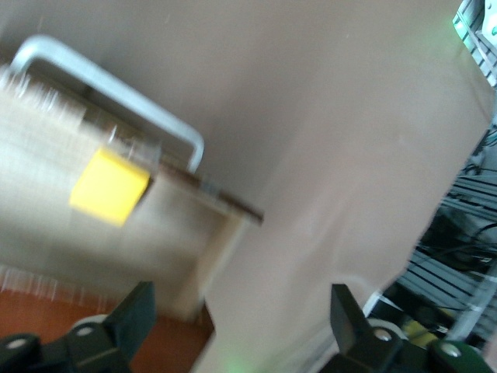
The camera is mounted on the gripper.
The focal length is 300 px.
**Question:** Would the white handle need to be nudged right or left to be horizontally centred in the image?
**Answer:** right

**Question:** Relative to the photo, should the yellow block at (111, 186) be pushed down or up so it arrives at the white handle?
**Answer:** up

**Question:** Would you say the yellow block at (111, 186) is wider than 10 centimeters? Return a boolean.
**Answer:** false

